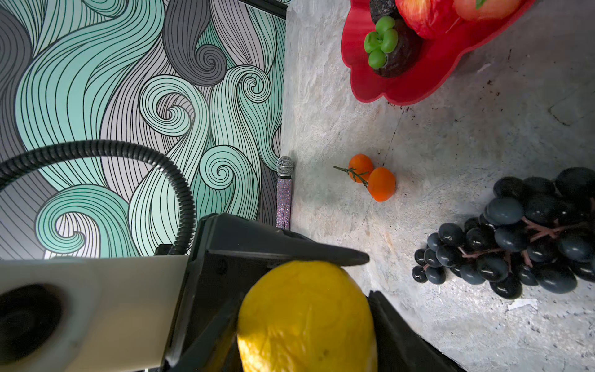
<question>If the photo is cropped starting at the lower edge, would the orange-red fruit at <383, 181> be removed before the yellow lemon?</question>
<answer>No</answer>
<question>Suppose someone stood far beyond both objects, looking straight back toward the camera. Which would be nearer to them, the yellow lemon or the orange-red fruit at <383, 181>?</question>
<answer>The orange-red fruit</answer>
<question>If the gripper traveled in a straight line from the camera to each object, which trip would be longer, the orange-red fruit at <383, 181> or the yellow lemon?</question>
<answer>The orange-red fruit</answer>
<question>Suppose the picture is drawn on a screen starting at its top row. Which shows up first, the orange-red fruit at <383, 181> or the yellow lemon?</question>
<answer>The orange-red fruit</answer>
